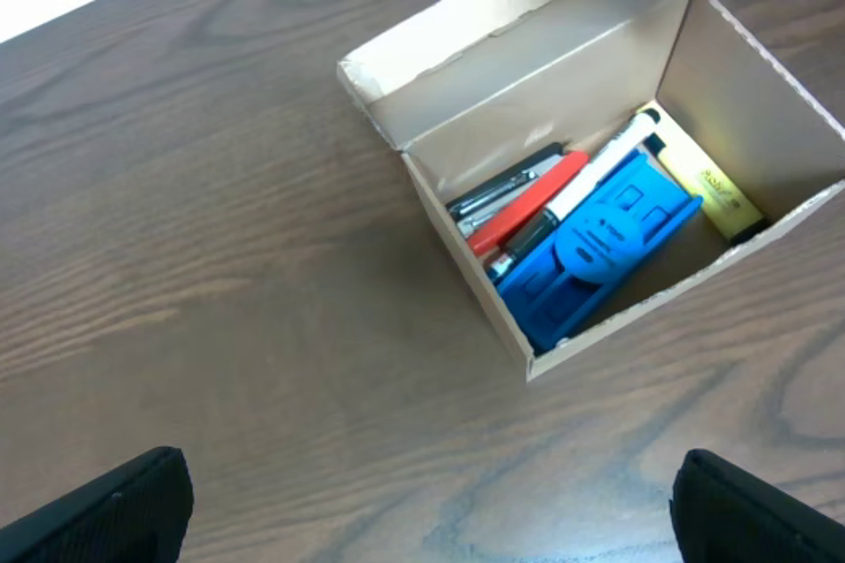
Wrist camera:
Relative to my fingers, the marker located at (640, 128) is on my right.
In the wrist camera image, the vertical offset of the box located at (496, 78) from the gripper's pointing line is 5.0 cm up.
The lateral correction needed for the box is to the right.
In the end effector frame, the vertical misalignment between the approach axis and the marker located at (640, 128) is 1.6 cm up.
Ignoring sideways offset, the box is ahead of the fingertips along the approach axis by 24.6 cm.
